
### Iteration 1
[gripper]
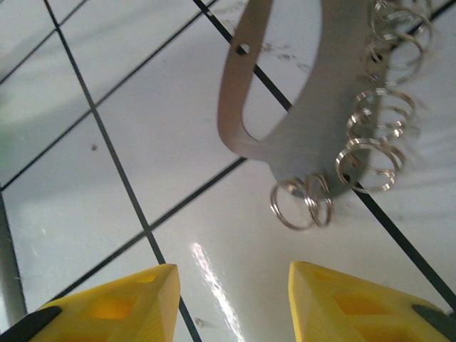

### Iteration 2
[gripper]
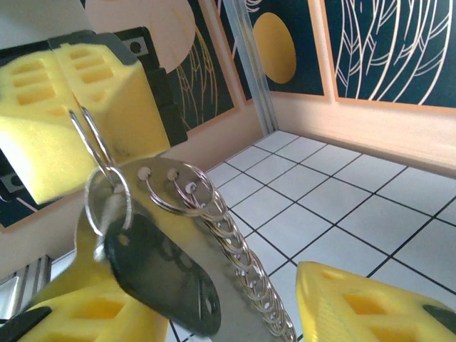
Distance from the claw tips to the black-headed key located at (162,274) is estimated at 32 mm.

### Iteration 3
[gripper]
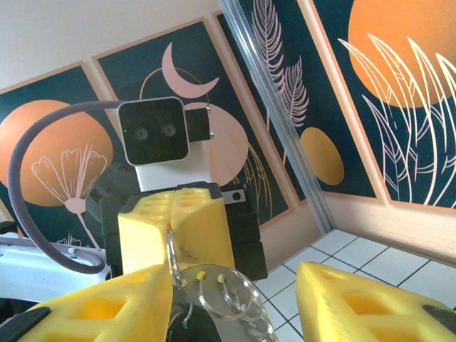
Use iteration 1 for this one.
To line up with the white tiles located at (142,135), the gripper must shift left.

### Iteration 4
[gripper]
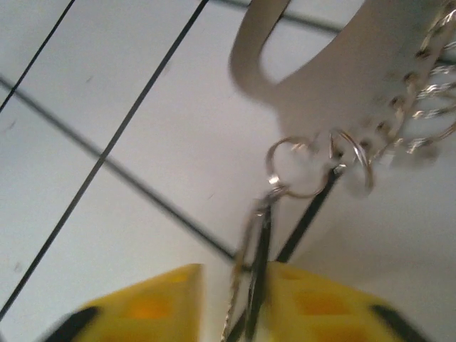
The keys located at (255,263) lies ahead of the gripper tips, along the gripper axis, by 11 mm.
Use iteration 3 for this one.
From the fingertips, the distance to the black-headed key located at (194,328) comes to 26 mm.
